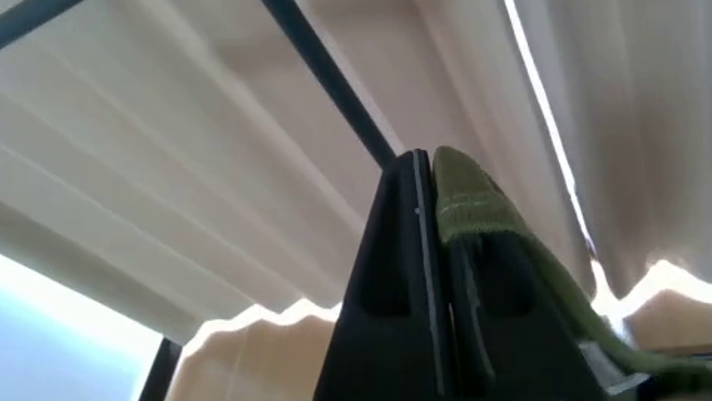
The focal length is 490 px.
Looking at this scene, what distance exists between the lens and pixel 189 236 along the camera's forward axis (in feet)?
3.88

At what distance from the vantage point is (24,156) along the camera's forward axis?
100.3 centimetres

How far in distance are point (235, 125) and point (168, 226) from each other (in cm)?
43.0

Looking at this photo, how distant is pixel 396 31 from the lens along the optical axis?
644 millimetres

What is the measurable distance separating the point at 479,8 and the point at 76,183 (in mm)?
893

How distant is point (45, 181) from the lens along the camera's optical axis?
3.512 feet

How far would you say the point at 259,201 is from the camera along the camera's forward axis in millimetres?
1012

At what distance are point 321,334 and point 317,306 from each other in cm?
10.2

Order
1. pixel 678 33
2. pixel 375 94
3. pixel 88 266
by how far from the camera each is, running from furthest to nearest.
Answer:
1. pixel 88 266
2. pixel 375 94
3. pixel 678 33

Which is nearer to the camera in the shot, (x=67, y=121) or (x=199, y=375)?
(x=67, y=121)

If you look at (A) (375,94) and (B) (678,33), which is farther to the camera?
(A) (375,94)

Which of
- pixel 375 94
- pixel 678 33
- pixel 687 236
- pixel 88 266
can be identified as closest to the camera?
pixel 678 33

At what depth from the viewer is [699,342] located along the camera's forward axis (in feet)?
3.11

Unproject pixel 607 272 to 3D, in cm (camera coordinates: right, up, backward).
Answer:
(54.4, -15.6, -102.7)

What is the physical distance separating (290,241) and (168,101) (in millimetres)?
430

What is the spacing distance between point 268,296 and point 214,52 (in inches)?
34.03

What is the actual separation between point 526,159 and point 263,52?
436mm

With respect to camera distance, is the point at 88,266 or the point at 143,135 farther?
the point at 88,266

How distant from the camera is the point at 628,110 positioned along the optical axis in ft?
2.25

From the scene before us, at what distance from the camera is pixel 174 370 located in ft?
5.55

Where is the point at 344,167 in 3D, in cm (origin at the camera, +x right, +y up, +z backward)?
(-2.0, 6.1, -87.7)

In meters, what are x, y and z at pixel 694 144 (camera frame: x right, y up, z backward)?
(0.494, 0.081, -0.676)

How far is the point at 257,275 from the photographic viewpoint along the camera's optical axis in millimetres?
1302
